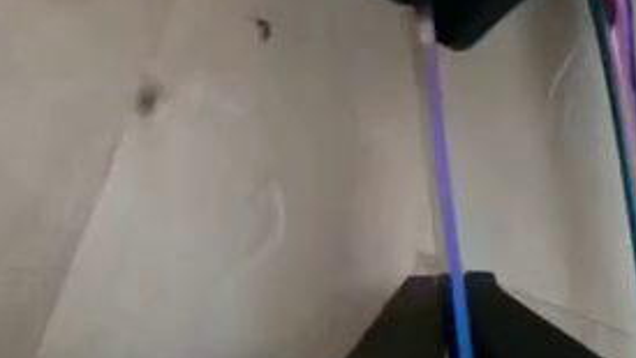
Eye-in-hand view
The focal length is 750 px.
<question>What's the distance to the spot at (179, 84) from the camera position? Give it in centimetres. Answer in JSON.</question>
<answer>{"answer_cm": 10.6}</answer>
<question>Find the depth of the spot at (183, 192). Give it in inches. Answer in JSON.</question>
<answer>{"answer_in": 4.0}</answer>
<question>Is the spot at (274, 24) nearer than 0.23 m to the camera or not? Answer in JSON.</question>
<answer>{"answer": true}</answer>
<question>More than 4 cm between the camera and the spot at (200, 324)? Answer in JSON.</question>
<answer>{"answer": true}</answer>
